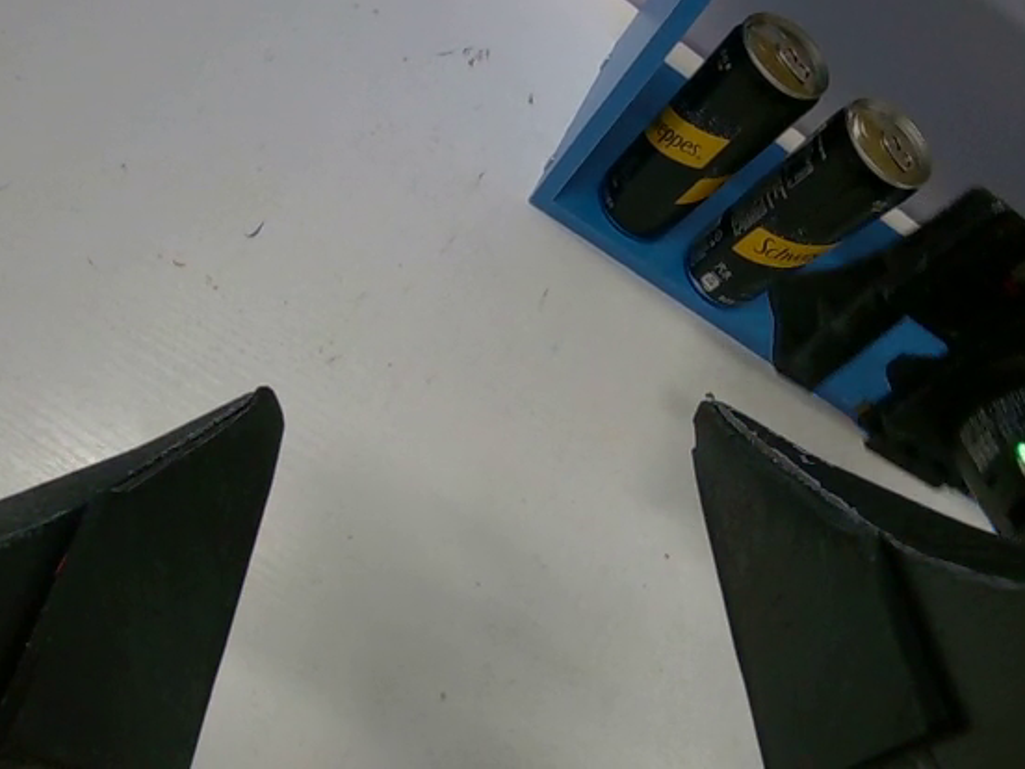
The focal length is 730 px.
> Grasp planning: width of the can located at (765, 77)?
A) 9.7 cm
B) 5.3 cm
B
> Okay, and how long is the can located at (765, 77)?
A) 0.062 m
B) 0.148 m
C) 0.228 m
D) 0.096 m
B
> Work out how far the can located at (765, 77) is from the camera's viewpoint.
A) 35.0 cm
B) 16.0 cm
A
